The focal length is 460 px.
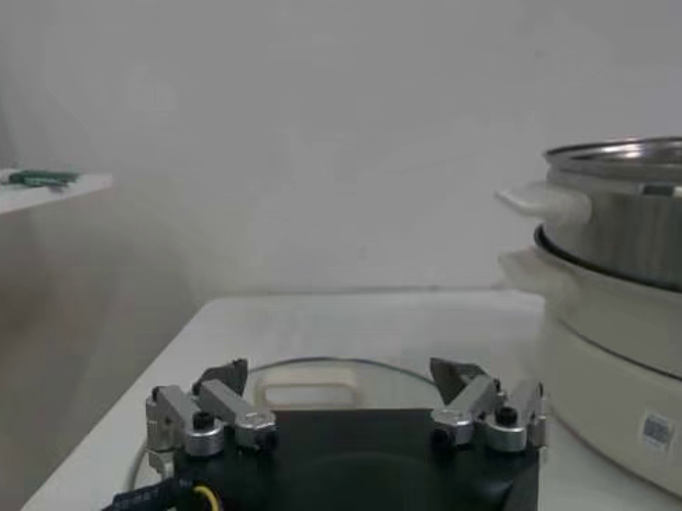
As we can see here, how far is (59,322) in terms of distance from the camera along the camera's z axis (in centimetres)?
77.3

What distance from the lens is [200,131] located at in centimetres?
66.9

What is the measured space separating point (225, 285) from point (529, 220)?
18.65 inches

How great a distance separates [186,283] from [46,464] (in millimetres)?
512

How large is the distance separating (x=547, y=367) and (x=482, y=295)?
0.934 ft

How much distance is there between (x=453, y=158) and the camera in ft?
2.149

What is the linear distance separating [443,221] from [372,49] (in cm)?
26.0

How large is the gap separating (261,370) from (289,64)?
1.365ft

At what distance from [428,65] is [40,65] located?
1.867ft

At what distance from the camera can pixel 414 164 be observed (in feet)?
2.169

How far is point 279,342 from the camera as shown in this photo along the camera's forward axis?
1.843 ft

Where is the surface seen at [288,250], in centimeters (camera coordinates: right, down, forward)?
(-8.3, -0.7, 71.0)

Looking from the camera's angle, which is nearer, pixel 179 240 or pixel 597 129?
pixel 597 129

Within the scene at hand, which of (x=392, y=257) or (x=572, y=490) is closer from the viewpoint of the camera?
(x=572, y=490)

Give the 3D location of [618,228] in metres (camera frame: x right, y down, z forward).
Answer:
(0.177, -0.017, 0.300)

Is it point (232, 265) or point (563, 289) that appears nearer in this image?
point (563, 289)

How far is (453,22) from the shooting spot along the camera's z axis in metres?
0.606

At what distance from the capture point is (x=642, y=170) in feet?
0.914

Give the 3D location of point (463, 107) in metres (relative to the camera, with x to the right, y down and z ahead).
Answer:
(0.167, -0.202, 0.635)

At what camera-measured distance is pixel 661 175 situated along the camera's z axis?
0.270 m

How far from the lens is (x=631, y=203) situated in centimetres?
28.8

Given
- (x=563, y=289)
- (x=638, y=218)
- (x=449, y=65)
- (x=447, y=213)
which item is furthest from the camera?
(x=447, y=213)

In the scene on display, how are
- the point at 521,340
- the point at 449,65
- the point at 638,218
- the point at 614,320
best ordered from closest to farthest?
the point at 638,218 → the point at 614,320 → the point at 521,340 → the point at 449,65
